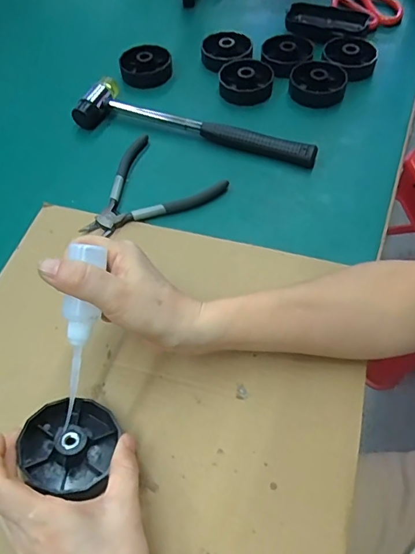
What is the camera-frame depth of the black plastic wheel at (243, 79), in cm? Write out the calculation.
Opposite edges: (219, 82), (273, 82)
Physical span across the line of sight ~ 6.8 cm
Span in the image = 273 - 219 = 54 px
Focal length ~ 440 px
Depth = focal length * physical span / span in the image = 440 * 6.8 / 54 = 55.4 cm
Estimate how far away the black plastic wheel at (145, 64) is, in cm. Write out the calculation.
Opposite edges: (119, 66), (172, 66)
Physical span across the line of sight ~ 6.9 cm
Span in the image = 172 - 119 = 53 px
Depth = focal length * physical span / span in the image = 440 * 6.9 / 53 = 57.3 cm
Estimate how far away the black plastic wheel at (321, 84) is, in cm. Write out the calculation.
Opposite edges: (289, 82), (347, 82)
Physical span across the line of sight ~ 7.2 cm
Span in the image = 347 - 289 = 58 px
Depth = focal length * physical span / span in the image = 440 * 7.2 / 58 = 54.6 cm
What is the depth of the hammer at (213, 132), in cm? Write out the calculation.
Opposite edges: (76, 104), (316, 146)
Physical span across the line of sight ~ 28.3 cm
Span in the image = sqrt((316 - 76)**2 + (146 - 104)**2) = 244 px
Depth = focal length * physical span / span in the image = 440 * 28.3 / 244 = 51.0 cm
